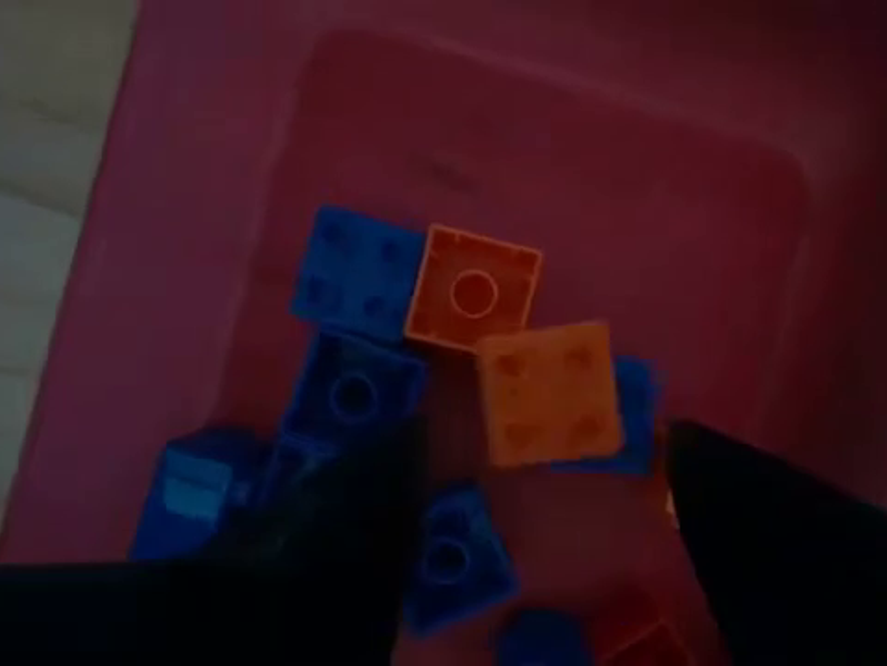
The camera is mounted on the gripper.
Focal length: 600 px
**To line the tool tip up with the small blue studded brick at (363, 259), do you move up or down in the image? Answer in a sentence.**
The answer is up.

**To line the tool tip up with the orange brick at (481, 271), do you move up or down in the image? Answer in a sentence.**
The answer is up.

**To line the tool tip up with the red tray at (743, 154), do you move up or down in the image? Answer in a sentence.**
The answer is up.

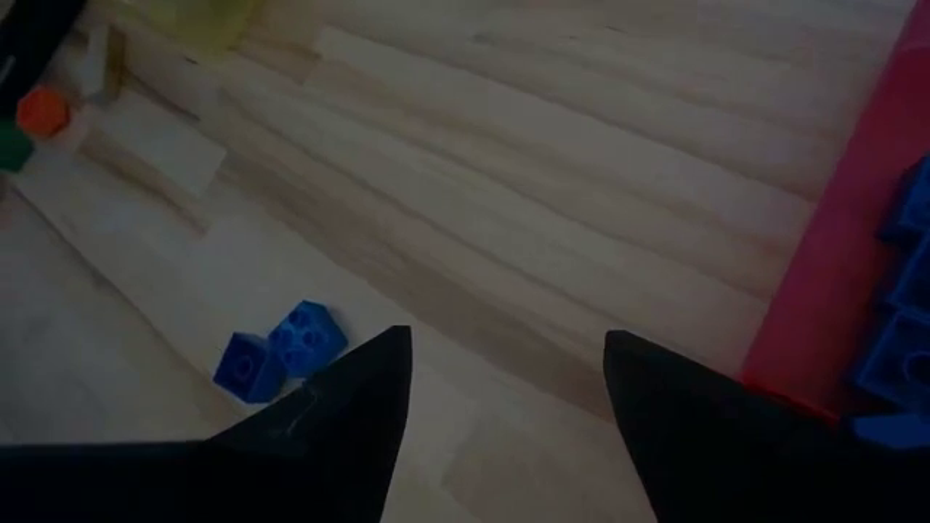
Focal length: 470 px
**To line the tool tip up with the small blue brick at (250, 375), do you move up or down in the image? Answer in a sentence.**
The answer is down.

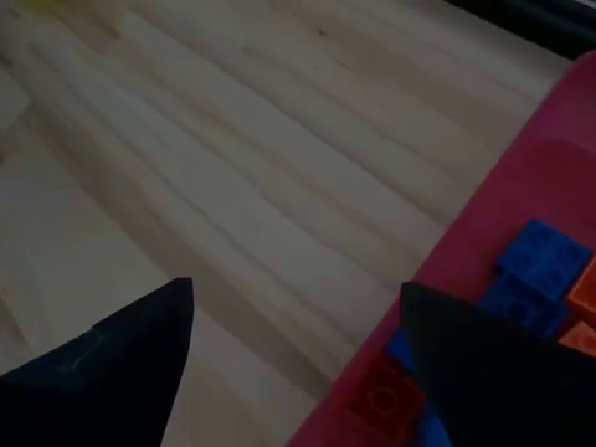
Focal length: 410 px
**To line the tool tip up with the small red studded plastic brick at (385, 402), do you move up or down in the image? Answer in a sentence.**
The answer is down.

